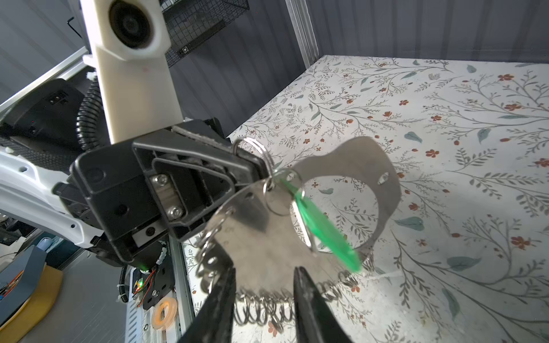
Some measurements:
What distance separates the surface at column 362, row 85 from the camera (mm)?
About 505 mm from the camera.
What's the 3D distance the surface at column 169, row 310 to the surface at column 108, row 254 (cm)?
Somewhere around 14.6 cm.
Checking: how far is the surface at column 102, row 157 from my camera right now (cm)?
Its depth is about 10.3 cm.
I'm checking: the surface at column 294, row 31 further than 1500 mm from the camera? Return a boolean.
false
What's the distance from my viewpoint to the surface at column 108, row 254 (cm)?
Approximately 34.6 cm.
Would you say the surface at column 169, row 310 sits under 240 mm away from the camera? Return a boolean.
false
